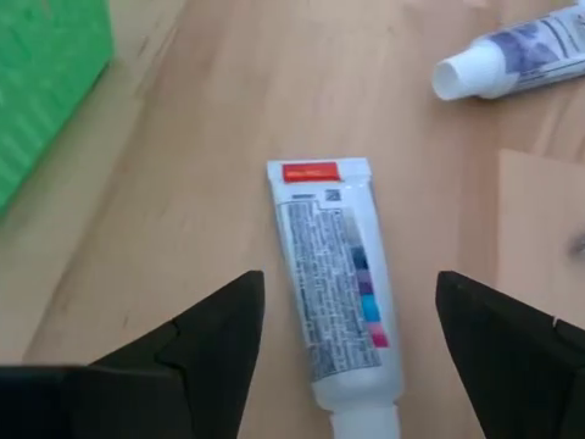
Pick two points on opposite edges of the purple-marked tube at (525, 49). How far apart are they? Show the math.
Actual size ≈ 2.7 cm
Endpoints: (519, 23), (535, 87)
Size in the image = √((535 - 519)² + (87 - 23)²) = 66 px
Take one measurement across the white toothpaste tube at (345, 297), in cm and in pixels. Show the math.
Actual size ≈ 2.9 cm
Endpoints: (296, 306), (391, 289)
Size in the image = √((391 - 296)² + (306 - 289)²) = 97 px
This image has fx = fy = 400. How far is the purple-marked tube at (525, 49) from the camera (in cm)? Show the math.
Distance from the camera = focal length × actual size / size in the image = 400 × 2.7 / 66 = 16.4 cm
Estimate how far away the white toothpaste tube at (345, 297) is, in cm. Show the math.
Distance from the camera = focal length × actual size / size in the image = 400 × 2.9 / 97 = 12.0 cm
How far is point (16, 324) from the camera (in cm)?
11.6
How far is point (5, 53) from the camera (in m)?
0.101
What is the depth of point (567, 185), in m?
0.151
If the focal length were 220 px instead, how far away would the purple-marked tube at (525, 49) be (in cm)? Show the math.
Distance from the camera = focal length × actual size / size in the image = 220 × 2.7 / 66 = 9.0 cm
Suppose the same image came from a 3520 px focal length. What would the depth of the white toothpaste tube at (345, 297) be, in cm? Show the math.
Distance from the camera = focal length × actual size / size in the image = 3520 × 2.9 / 97 = 105.2 cm
